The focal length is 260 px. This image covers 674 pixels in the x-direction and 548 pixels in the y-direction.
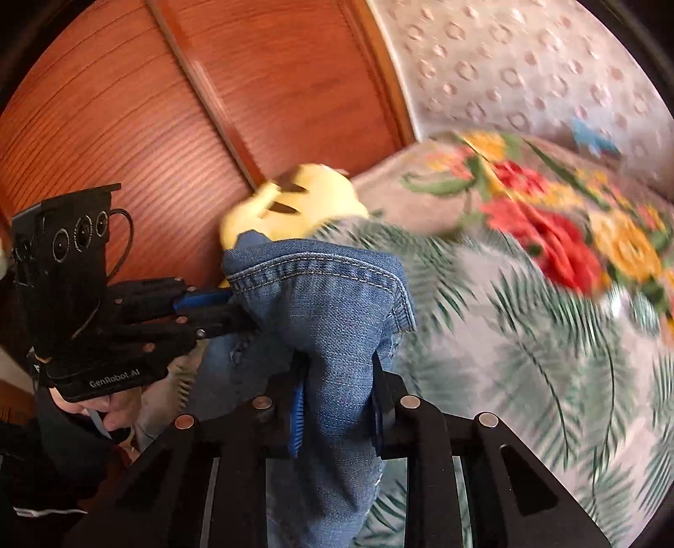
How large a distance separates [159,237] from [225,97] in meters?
0.422

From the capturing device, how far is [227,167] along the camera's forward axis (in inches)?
25.40

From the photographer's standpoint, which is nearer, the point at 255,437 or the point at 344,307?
the point at 255,437

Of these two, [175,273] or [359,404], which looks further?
[175,273]

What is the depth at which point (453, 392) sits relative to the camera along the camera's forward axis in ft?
0.682

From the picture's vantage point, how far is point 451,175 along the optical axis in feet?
2.533

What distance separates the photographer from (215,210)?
674 millimetres

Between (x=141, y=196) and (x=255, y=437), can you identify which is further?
(x=141, y=196)

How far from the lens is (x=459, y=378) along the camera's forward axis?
0.213m

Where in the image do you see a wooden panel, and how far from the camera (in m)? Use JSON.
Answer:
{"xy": [189, 105], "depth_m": 0.492}

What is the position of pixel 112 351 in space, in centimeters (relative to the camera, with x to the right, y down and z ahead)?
(-14.0, 3.8, 12.2)

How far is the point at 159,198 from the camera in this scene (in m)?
0.547

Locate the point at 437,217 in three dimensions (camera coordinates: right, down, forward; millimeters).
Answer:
(284, -199, 674)

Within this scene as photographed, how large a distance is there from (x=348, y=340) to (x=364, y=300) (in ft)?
0.058

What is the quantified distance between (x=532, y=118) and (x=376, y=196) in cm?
135.1

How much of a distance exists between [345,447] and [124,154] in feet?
2.398

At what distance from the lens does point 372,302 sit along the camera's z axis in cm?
10.7

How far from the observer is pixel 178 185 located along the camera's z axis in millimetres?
571

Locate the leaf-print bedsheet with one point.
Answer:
[526, 337]
